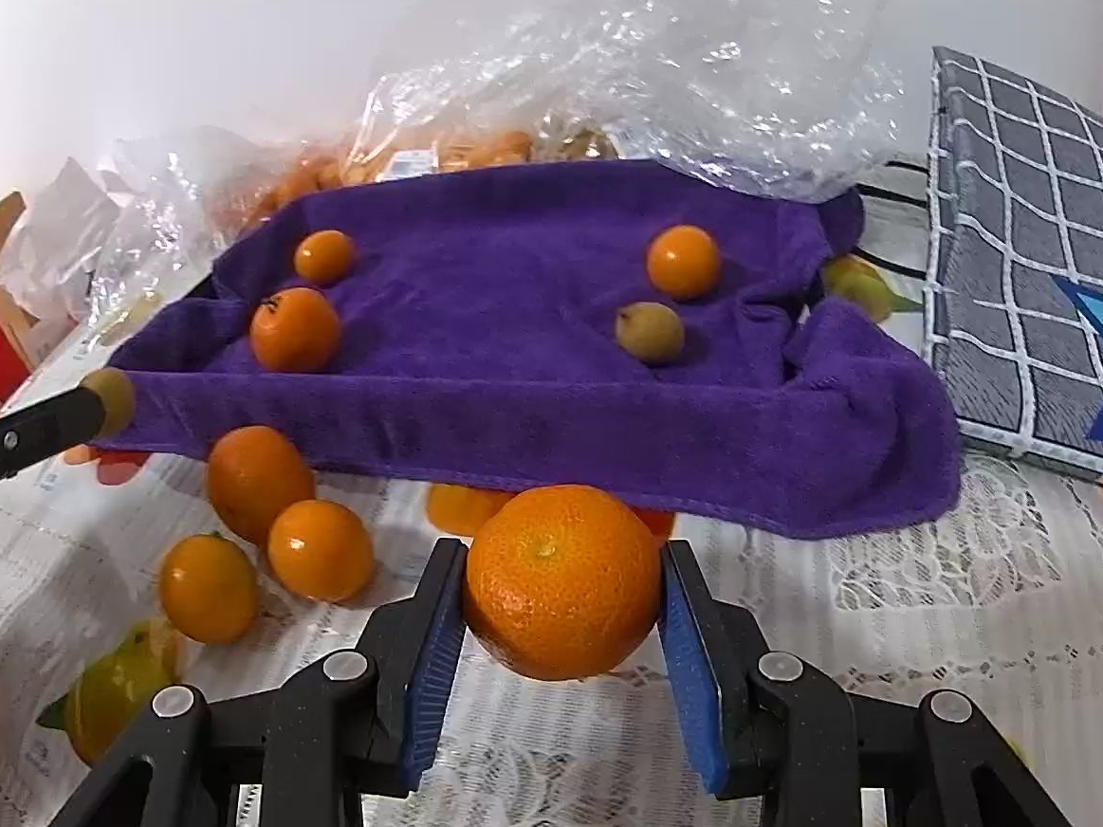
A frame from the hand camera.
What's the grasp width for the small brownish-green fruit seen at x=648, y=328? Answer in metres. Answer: A gripper closing on the small brownish-green fruit seen at x=648, y=328 needs an opening of about 0.025 m.
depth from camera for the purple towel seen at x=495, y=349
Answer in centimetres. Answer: The depth of the purple towel seen at x=495, y=349 is 24.5 cm.
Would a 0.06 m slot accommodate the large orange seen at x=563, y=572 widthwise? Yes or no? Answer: yes
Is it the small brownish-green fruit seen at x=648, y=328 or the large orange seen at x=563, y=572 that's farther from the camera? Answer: Between the small brownish-green fruit seen at x=648, y=328 and the large orange seen at x=563, y=572, the object deeper in the scene is the small brownish-green fruit.
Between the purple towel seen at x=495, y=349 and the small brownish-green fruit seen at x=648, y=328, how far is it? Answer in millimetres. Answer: From the small brownish-green fruit seen at x=648, y=328 to the purple towel seen at x=495, y=349 it is 70 mm.
